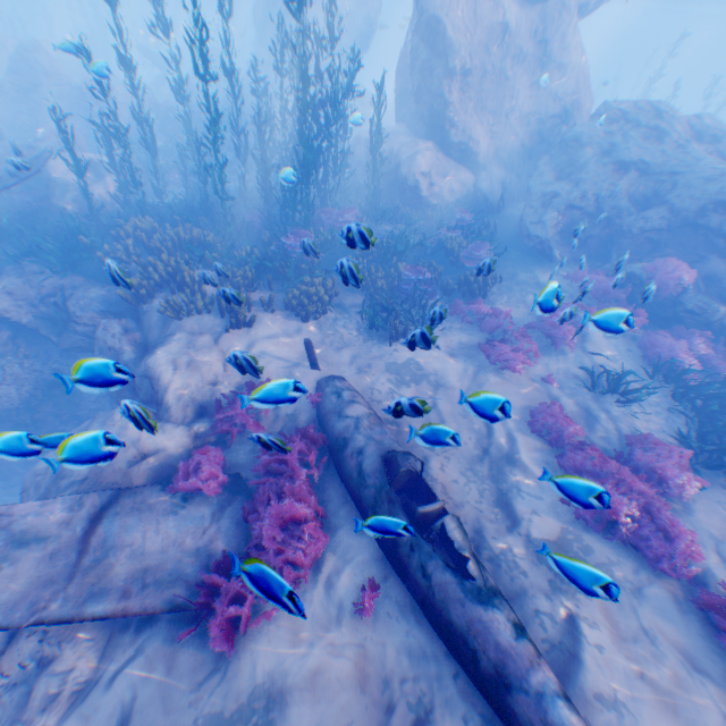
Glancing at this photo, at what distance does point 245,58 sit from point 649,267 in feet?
218

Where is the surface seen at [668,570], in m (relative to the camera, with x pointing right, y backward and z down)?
(4.74, -5.63, 3.21)

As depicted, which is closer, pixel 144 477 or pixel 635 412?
pixel 144 477

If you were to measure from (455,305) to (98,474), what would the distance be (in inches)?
403

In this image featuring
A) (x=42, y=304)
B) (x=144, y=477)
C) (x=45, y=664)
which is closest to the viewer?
(x=45, y=664)

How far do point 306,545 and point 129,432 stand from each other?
4338mm

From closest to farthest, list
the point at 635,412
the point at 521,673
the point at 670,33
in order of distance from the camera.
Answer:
the point at 521,673 → the point at 635,412 → the point at 670,33

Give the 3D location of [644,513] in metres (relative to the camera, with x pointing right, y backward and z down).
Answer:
(5.04, -6.50, 2.69)

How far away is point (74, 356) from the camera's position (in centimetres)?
1195

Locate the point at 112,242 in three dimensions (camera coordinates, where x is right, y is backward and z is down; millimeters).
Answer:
(-8737, -12680, -4220)

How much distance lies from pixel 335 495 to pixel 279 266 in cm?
760

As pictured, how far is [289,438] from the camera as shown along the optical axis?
7199 mm

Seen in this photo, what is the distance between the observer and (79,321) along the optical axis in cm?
1040

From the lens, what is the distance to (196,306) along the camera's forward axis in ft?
31.5

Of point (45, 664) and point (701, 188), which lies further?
point (701, 188)

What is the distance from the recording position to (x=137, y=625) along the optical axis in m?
5.40

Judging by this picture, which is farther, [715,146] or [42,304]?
[715,146]

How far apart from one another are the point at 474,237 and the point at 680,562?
11.4 meters

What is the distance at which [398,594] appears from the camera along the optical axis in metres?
5.35

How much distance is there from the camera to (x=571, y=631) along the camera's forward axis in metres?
4.98

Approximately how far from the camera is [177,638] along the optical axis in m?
5.10

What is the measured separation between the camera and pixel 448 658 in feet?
15.3

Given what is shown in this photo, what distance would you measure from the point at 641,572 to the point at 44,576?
28.8 feet
